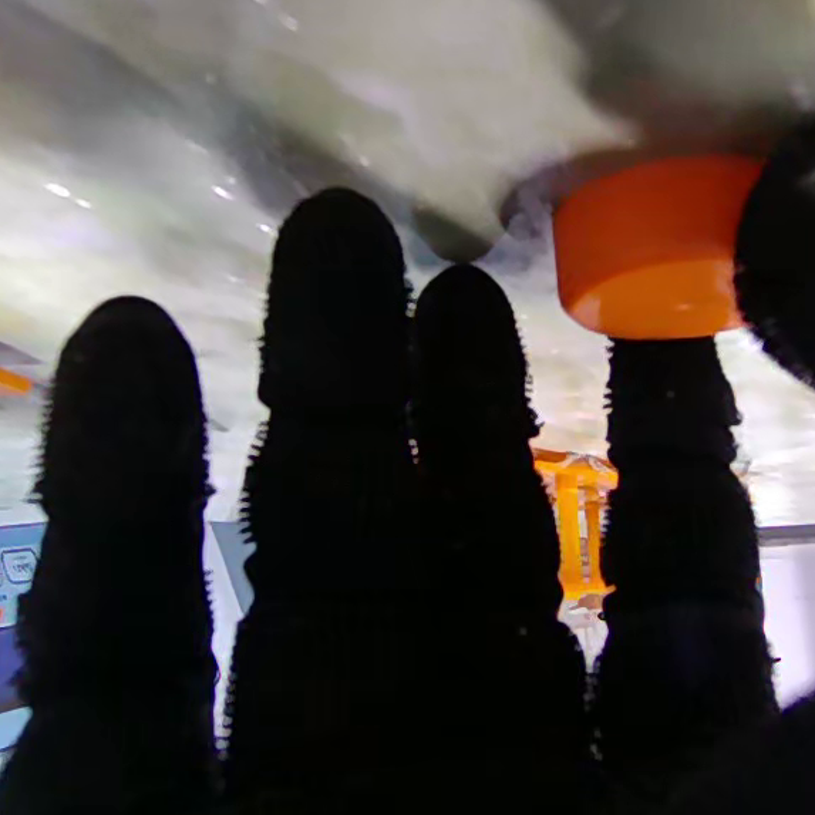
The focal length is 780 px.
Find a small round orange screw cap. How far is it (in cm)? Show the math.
Location: (647, 225)
Endpoints: (555, 247), (733, 247)
Apparent size = 733 − 555 = 178 px
True size ≈ 2.4 cm
Depth = focal length × true size / apparent size = 780 × 2.4 / 178 = 10.5 cm
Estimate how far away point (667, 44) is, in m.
0.074
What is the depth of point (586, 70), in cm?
7.7
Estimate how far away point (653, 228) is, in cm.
9.6
